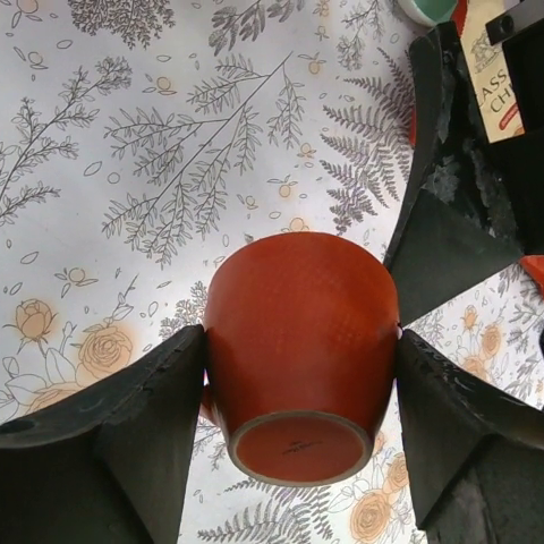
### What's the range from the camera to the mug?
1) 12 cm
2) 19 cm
1)

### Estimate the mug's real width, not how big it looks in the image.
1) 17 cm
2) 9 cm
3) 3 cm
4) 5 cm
4)

